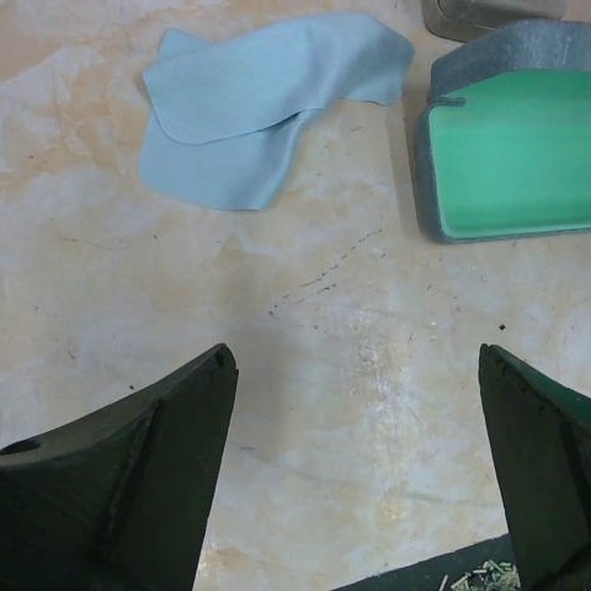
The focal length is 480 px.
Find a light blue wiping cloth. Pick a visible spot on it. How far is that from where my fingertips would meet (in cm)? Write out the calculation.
Where the fingertips would meet: pixel (357, 358), depth ≈ 14.9 cm
Light blue wiping cloth: pixel (234, 104), depth ≈ 20.8 cm
Ahead = object depth − fingertip depth = 20.8 − 14.9 = 5.9 cm
Right of the fingertips ≈ -5.3 cm
Down from the fingertips ≈ -10.3 cm
Straight-line distance = √(ahead² + right² + down²) = √(5.9² + (-5.3)² + (-10.3)²) = 13.0 cm
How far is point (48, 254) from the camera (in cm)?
18.6
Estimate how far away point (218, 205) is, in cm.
20.9
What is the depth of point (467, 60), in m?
0.191
